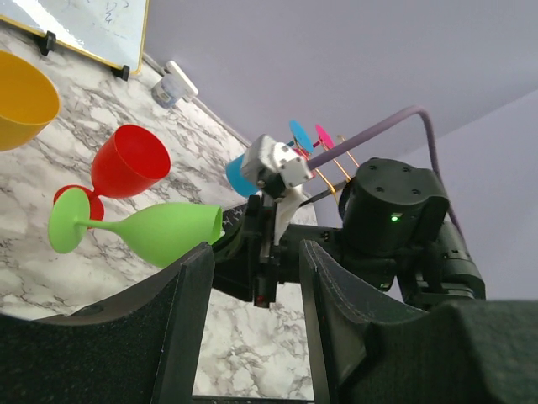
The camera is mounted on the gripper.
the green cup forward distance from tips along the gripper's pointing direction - 116 mm
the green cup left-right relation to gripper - Left
